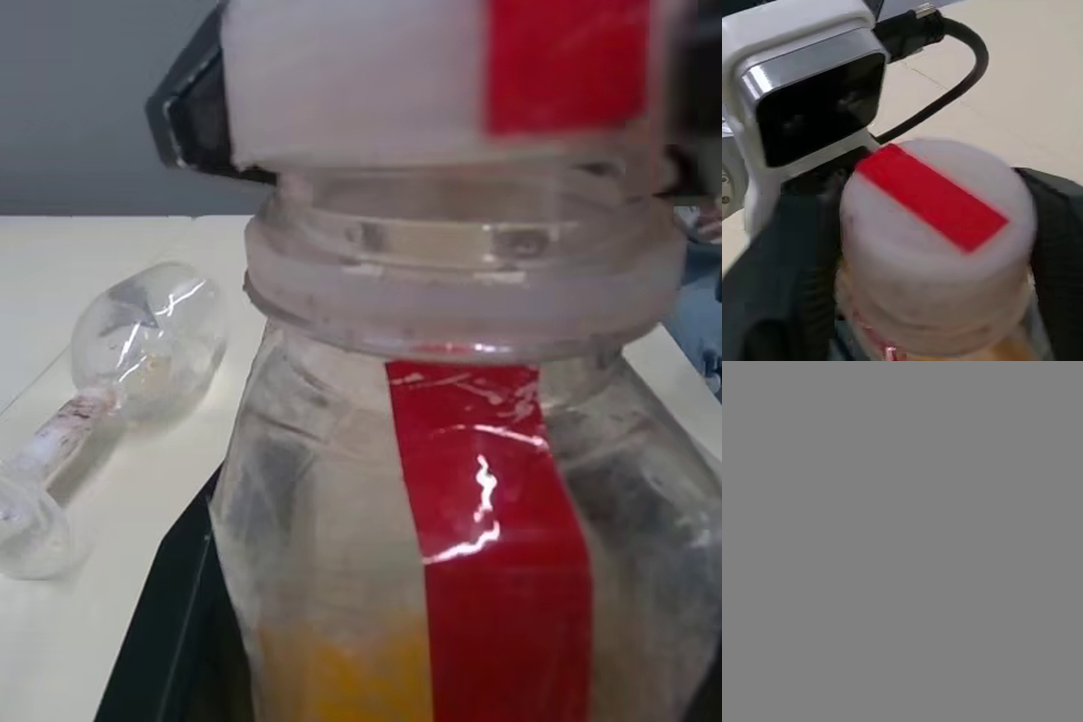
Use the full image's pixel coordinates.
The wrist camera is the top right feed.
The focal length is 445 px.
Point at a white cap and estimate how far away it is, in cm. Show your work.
Location: (928, 221)
Edge pixels: (938, 139), (938, 355)
Size in pixels = 355 - 139 = 216 px
Real size ≈ 4.4 cm
Depth = focal length × real size / size in pixels = 445 × 4.4 / 216 = 9.1 cm
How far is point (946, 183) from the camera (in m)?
0.090
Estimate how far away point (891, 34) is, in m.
0.148
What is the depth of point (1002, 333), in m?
0.088
